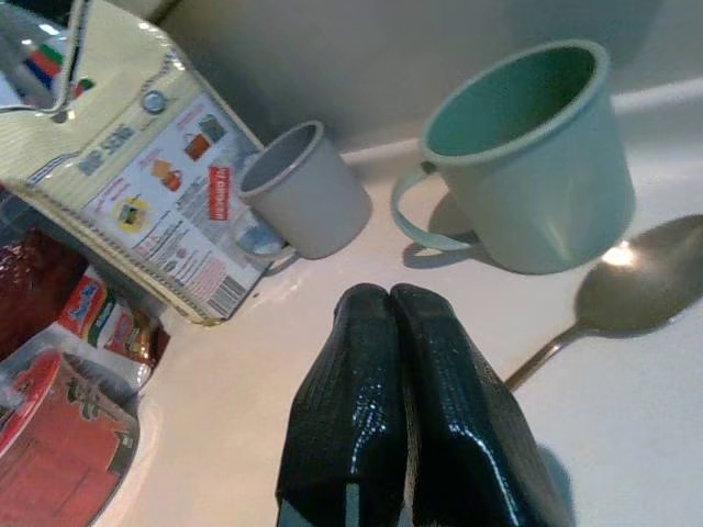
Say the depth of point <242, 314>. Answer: Roughly 385 mm.
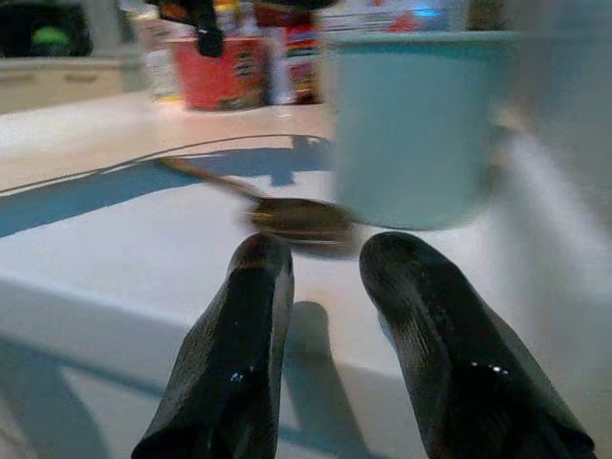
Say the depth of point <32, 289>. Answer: Roughly 144 mm.
